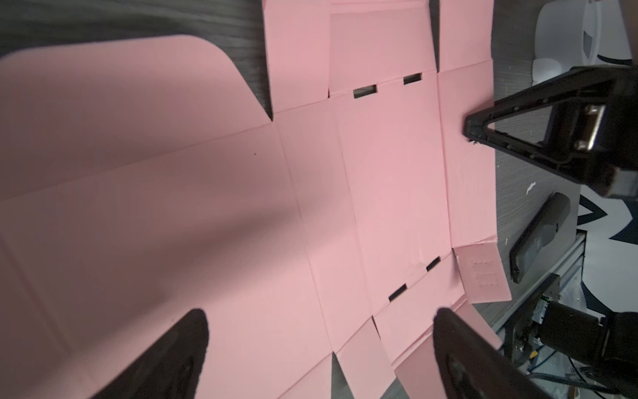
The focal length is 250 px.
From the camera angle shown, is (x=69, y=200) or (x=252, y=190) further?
(x=252, y=190)

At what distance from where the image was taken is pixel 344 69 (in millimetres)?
143

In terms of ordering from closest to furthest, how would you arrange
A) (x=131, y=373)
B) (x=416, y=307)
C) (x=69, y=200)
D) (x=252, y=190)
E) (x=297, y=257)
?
(x=131, y=373) < (x=69, y=200) < (x=252, y=190) < (x=297, y=257) < (x=416, y=307)

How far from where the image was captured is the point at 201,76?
4.13 inches

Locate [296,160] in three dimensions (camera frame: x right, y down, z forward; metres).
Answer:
(-0.012, -0.020, 0.137)

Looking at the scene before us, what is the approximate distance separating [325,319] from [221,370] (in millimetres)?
65

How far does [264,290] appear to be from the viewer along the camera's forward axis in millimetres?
139

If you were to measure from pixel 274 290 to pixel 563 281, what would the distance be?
0.63 meters

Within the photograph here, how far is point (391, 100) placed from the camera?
168 mm

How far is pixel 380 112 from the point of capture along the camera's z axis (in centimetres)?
16.4

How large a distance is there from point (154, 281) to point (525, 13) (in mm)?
413

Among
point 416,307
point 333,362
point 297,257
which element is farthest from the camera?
point 416,307

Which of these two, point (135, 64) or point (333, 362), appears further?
point (333, 362)

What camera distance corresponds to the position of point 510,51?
0.861ft

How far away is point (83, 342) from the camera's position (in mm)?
99

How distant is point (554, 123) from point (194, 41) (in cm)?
23.2

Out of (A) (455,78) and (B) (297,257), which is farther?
(A) (455,78)

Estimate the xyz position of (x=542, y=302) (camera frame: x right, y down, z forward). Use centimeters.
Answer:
(34.1, 14.7, 39.6)

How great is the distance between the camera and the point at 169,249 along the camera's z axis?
110mm

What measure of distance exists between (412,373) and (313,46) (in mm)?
242

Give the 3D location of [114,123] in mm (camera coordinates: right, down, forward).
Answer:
(-77, -27, 92)

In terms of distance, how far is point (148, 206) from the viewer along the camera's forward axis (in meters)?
0.10

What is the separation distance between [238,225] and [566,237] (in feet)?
2.05
